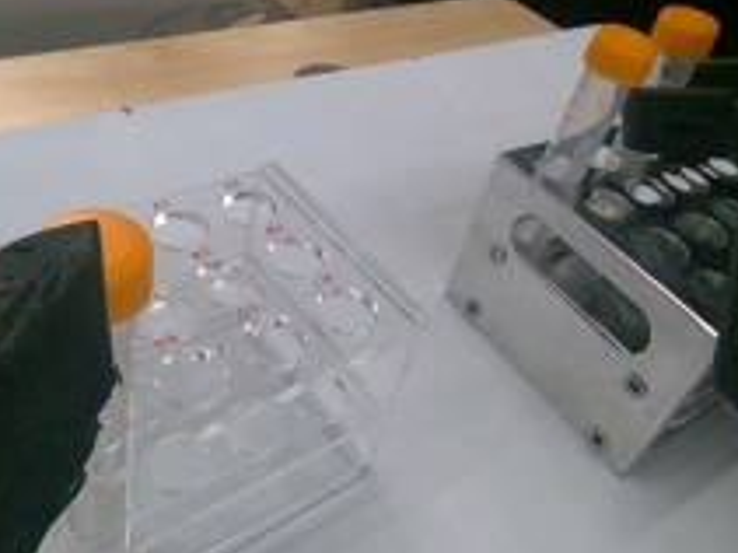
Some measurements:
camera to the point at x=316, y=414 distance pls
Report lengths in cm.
21.2 cm, roughly.
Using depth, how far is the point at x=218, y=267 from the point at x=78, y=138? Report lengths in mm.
Close to 182 mm.
